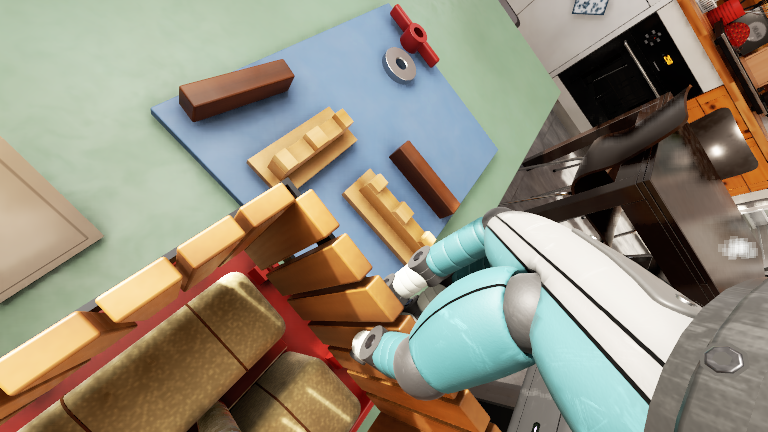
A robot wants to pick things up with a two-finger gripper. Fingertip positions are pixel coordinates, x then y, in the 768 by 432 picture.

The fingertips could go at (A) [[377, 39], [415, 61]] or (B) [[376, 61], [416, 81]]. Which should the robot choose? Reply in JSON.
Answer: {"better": "B", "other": "slips"}

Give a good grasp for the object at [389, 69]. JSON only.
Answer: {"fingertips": [[379, 48], [415, 86]]}

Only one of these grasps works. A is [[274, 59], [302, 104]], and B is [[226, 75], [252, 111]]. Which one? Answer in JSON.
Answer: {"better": "B", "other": "off_balance"}

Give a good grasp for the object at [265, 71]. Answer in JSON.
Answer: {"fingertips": [[225, 68], [256, 118]]}

